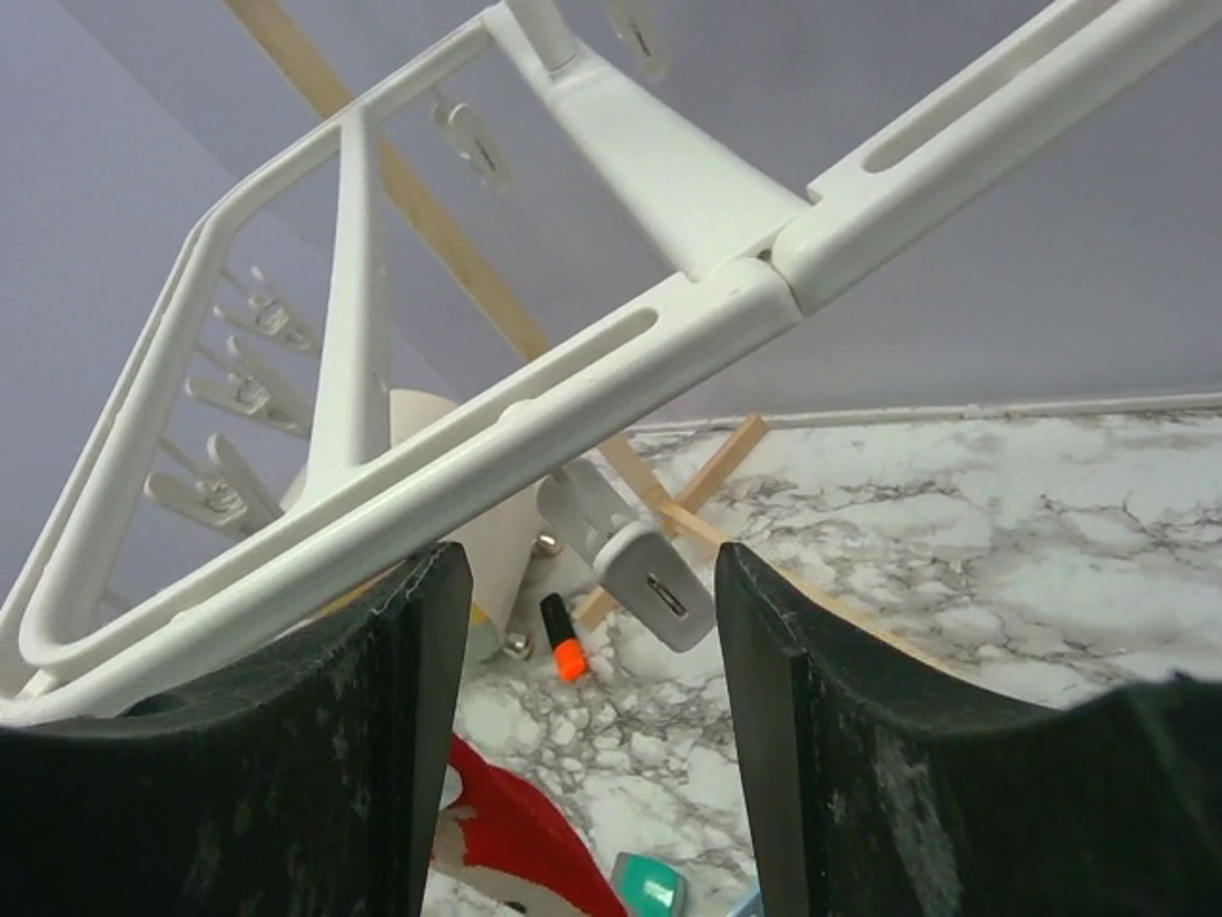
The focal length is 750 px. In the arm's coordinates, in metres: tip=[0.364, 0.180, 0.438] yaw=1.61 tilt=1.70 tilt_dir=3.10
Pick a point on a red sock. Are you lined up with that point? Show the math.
Red sock: at (503, 839)
Where the gripper would land, going straight down: (587, 562)
Gap right in the picture ≈ -0.076 m
Gap up in the picture ≈ -0.012 m
Picture right, in the arm's axes = (cos(yaw), sin(yaw)) = (cos(1.61), sin(1.61)) = (-0.039, 0.999)
Picture up, in the arm's axes = (-sin(yaw), cos(yaw)) = (-0.999, -0.039)
Move = gap right × picture right + gap up × picture up = -0.076 × (-0.039, 0.999) + (-0.012) × (-0.999, -0.039) = (0.015, -0.075) m
Target = tip + move = (0.364, 0.180) + (0.015, -0.075) = (0.379, 0.105) m
Length of the move = √(0.015² + (-0.075)²) = 0.076 m
Lined up (within 0.02 m)? 0.076 ≥ 0.02, so no
